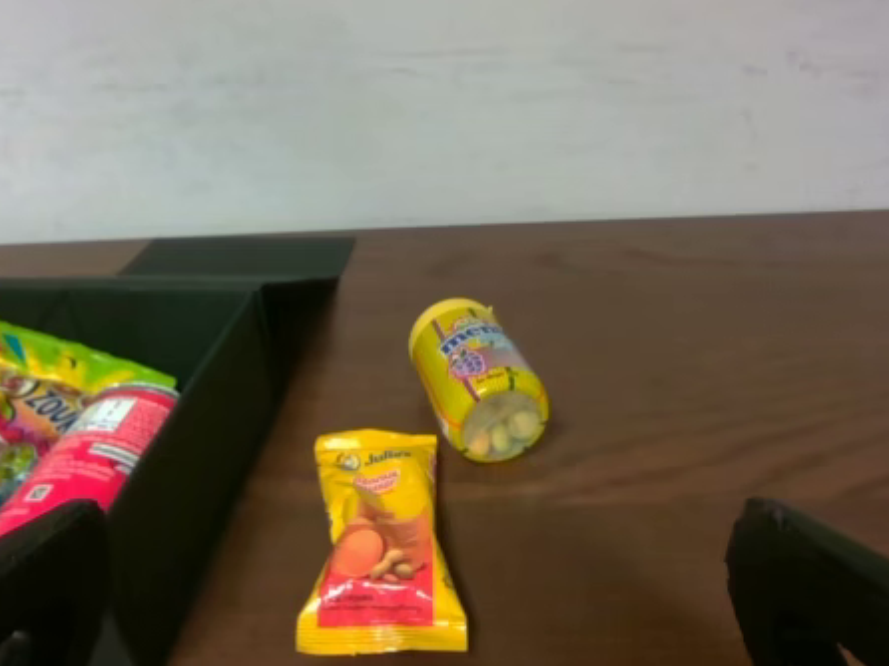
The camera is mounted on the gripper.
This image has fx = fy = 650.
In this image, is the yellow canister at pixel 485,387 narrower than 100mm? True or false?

true

